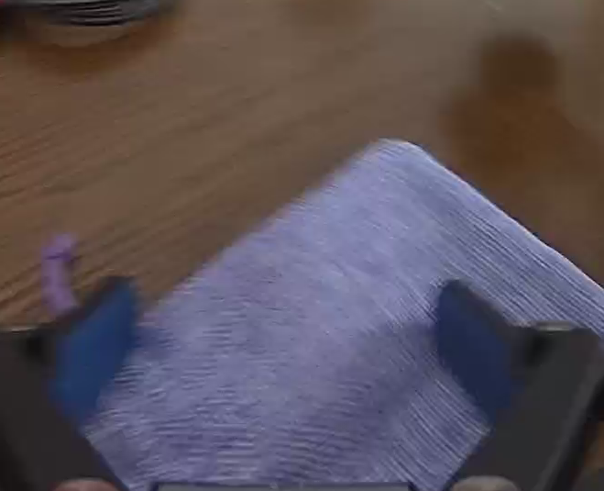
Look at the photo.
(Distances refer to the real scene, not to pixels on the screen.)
Prompt: What is the distance between point (213, 250) and point (573, 150), measured point to point? Round it.
Response: 12 centimetres

Prompt: Say which is nearer to the lens: point (213, 250) or point (573, 150).
Response: Point (213, 250)

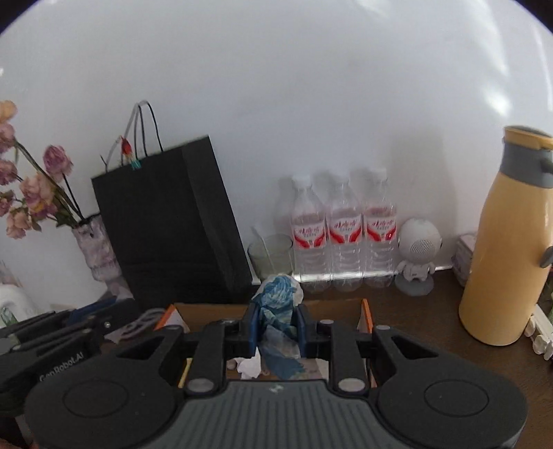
Prompt: What is the distance between point (292, 222) and point (204, 248), measured point to point? Round it.
Response: 16 centimetres

Prompt: Say which is nearer to the lens: point (270, 398) or point (57, 251).
Response: Point (270, 398)

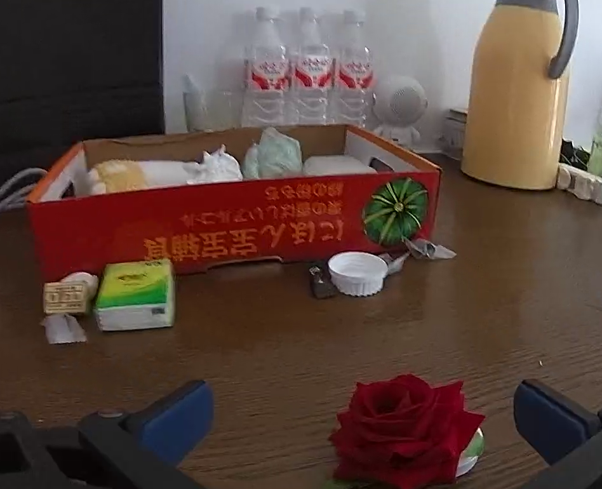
Prompt: What is the distance between point (524, 341) and point (190, 263), measured point to point? Round it.
Response: 24 centimetres

Prompt: Say which is nearer to the lens: point (524, 341) or point (190, 263).
Response: Point (524, 341)

